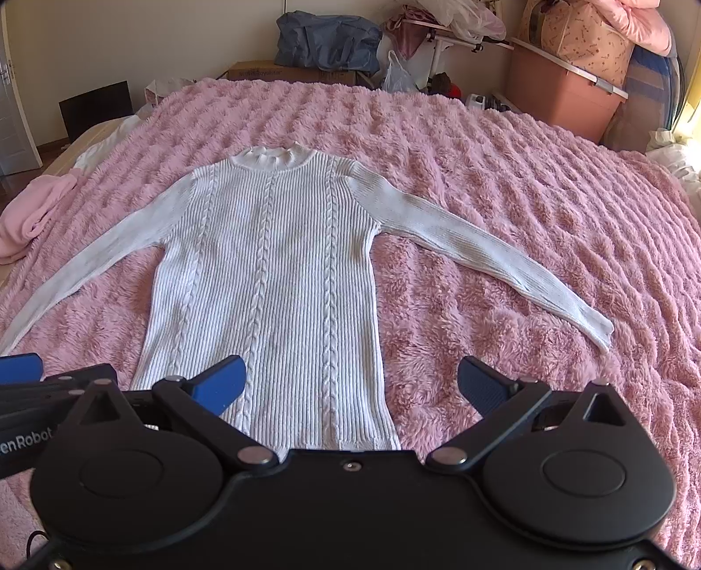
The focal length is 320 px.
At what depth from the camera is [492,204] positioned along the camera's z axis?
548 mm

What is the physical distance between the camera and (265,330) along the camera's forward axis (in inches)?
14.59

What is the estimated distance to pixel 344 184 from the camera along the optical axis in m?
0.546

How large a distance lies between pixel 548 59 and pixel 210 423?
62.90 inches

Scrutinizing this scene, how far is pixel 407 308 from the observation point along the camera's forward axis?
0.408 metres

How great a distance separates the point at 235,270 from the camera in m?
0.409

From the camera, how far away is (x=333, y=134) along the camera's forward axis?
657 millimetres

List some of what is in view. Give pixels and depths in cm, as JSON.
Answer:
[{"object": "pink storage bin", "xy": [567, 100], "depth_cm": 99.5}, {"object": "blue bag", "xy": [329, 41], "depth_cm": 124.1}]

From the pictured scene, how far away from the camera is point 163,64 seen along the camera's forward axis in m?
1.380

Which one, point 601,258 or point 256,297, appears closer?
point 256,297

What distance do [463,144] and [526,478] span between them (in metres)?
0.770

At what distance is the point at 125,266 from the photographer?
0.401 m

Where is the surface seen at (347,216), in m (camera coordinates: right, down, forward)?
(-0.004, -0.105, 0.494)

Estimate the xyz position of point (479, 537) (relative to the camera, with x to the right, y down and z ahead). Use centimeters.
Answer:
(2.0, 3.9, 3.6)

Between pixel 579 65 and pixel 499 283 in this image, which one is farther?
pixel 579 65

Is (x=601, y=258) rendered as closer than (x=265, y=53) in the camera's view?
Yes

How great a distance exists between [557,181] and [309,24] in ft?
4.240

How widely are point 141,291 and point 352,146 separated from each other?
48.0 cm
